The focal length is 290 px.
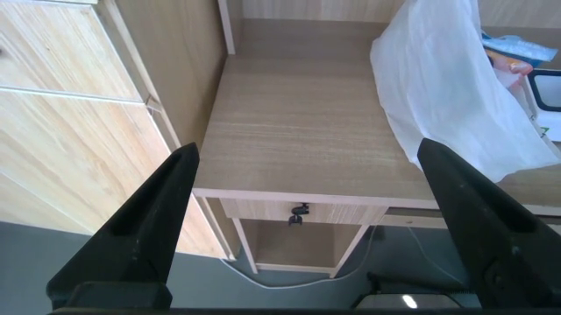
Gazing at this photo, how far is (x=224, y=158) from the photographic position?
45.9 centimetres

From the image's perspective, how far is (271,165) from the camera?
1.486ft

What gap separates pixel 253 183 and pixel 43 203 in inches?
28.30

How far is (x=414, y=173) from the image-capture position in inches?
17.68

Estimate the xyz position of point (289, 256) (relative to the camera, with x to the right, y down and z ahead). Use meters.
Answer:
(0.028, 0.309, 0.954)

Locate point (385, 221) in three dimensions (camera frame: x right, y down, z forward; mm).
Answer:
(196, 110, 542)

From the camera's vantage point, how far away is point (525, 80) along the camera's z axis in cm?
48.4

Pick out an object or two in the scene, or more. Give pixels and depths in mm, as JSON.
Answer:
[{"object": "bag", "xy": [456, 97], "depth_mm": 383}]

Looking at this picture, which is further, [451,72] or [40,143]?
[40,143]

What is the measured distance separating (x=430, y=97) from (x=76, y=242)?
1357 millimetres

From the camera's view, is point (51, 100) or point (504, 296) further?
point (51, 100)

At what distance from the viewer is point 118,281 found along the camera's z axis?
7.0cm

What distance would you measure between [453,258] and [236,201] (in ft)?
3.23

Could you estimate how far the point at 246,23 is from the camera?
68.1 cm

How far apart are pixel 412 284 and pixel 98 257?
115.9 centimetres

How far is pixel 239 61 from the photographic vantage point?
0.60 m

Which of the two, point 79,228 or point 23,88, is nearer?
point 23,88

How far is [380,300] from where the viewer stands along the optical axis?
1.00 metres
